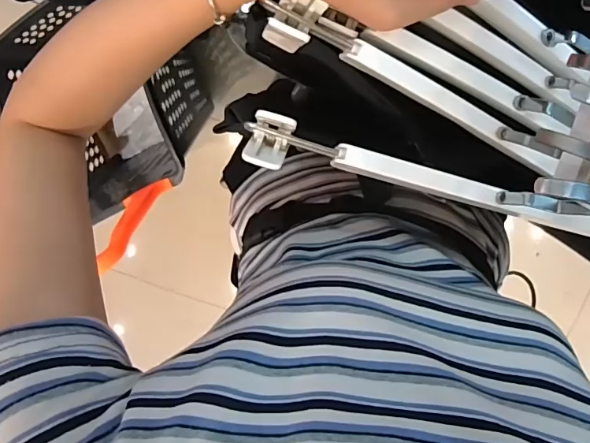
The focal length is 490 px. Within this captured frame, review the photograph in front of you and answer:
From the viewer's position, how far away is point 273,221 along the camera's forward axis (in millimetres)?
457

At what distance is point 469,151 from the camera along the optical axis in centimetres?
32.8

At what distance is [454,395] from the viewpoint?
219mm

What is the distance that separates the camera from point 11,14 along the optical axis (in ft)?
4.42

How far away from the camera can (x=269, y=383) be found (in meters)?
0.21
